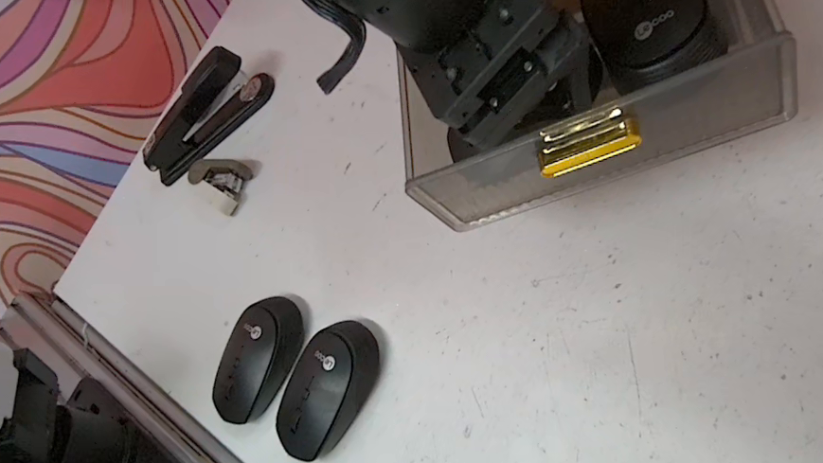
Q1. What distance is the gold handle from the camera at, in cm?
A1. 32.0 cm

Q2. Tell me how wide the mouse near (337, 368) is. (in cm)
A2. 5.6 cm

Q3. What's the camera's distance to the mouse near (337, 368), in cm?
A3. 44.4 cm

